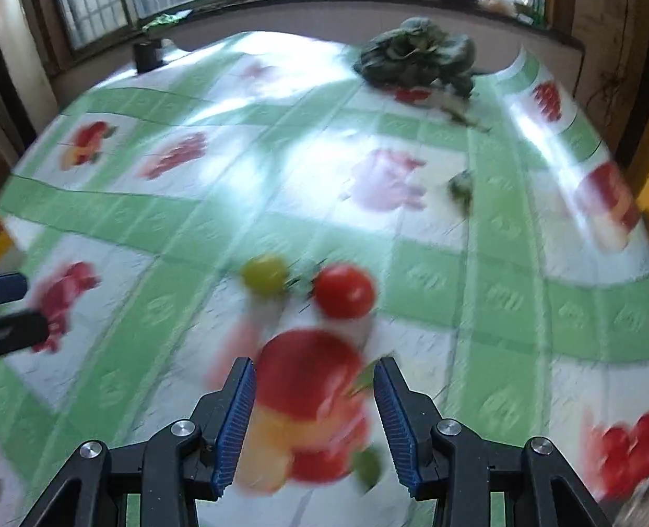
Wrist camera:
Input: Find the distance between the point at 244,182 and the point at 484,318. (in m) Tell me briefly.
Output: approx 0.208 m
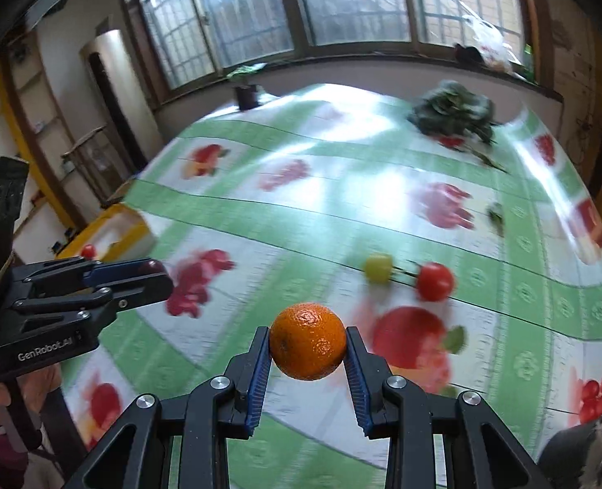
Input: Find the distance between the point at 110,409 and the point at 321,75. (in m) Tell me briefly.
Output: approx 1.470 m
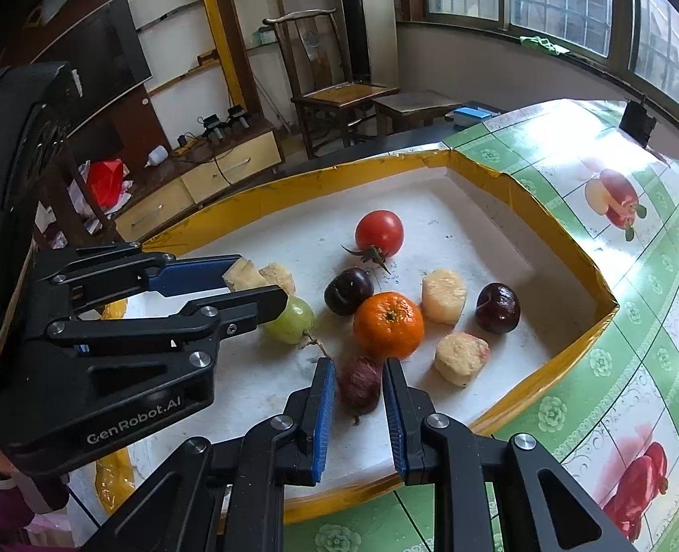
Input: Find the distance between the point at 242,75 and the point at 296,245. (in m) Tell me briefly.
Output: approx 1.814 m
